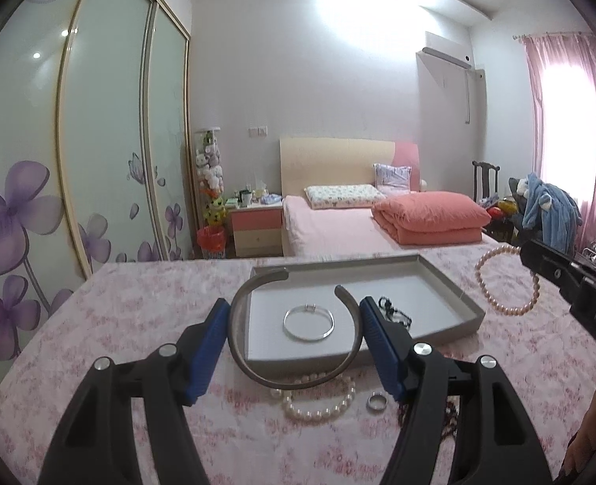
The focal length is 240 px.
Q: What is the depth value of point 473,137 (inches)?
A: 91.2
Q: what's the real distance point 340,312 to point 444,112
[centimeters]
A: 297.7
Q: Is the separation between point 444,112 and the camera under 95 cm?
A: No
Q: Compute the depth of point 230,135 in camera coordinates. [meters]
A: 2.080
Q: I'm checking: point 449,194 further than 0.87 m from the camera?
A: Yes
